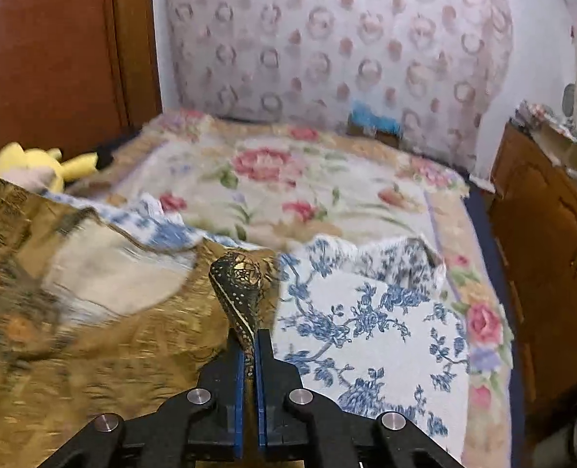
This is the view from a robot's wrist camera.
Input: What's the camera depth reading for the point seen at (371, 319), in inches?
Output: approx. 8.7 inches
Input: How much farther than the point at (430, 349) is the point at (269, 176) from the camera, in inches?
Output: approx. 28.0 inches
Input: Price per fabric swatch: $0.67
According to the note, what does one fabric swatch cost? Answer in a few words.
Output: $0.67 per swatch
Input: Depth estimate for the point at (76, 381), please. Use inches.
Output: approx. 6.0 inches
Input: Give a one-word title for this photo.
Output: Fabrics
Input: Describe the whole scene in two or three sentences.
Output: A black gripper reaches in from the bottom of the view, in front of a brown patterned fabric and a white fabric with blue flowers. Behind them is a surface covered in a pale floral print with pink blooms, with brown wooden furniture on either side. A pale, patterned backdrop fills the top of the photo.
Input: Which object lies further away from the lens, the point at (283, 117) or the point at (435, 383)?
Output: the point at (283, 117)
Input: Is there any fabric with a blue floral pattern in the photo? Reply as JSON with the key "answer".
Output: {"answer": "yes"}
